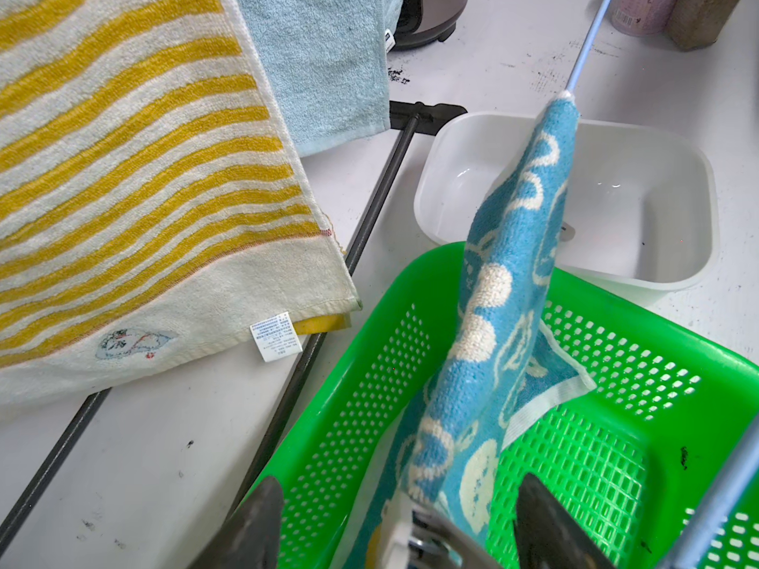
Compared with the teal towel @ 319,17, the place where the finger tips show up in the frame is lower.
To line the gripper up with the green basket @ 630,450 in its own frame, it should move 0.181 m to the right and 0.147 m down.
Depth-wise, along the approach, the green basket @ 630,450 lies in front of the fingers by 0.133 m.
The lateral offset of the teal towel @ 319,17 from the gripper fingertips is 0.065 m to the left.
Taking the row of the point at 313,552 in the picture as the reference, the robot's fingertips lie above it.
